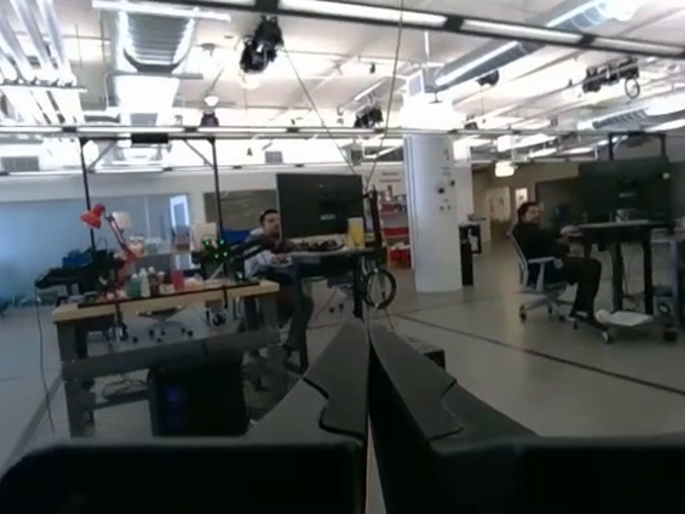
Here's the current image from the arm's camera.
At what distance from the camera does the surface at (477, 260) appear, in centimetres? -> 608.7 cm from the camera.
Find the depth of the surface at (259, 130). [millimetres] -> Estimated at 5097 mm.
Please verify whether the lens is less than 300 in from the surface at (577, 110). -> yep
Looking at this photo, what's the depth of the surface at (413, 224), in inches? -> About 227.0 in from the camera.
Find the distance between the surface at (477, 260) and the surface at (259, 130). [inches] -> Best guess: 125.8 in.
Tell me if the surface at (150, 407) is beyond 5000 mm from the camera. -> nope
